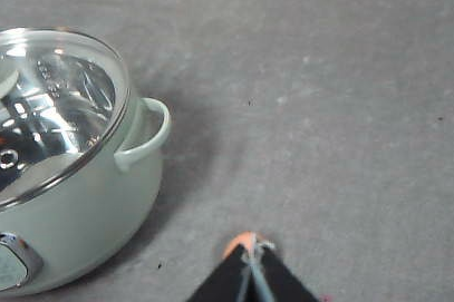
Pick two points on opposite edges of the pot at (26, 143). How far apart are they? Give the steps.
Actual size: about 24.8 cm
Opposite edges: (30, 29), (30, 292)
Size in the image = 292 - 29 = 263 px
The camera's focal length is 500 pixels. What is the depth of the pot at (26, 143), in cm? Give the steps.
Depth = focal length * actual size / size in the image = 500 * 24.8 / 263 = 47.1 cm
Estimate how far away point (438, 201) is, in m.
0.487
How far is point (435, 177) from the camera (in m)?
0.506
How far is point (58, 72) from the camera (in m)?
0.498
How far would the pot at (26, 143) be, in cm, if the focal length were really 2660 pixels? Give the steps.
Depth = focal length * actual size / size in the image = 2660 * 24.8 / 263 = 250.8 cm
